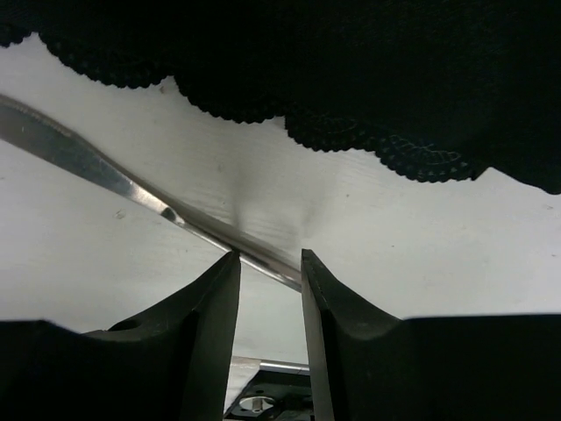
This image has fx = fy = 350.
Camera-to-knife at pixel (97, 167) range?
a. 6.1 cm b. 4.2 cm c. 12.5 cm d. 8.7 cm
c.
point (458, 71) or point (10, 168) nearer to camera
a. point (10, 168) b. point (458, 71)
b.
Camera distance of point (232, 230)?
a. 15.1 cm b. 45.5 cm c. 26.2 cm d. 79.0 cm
a.
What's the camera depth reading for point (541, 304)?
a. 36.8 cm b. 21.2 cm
b.
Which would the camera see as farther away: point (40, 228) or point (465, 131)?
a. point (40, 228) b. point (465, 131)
a.
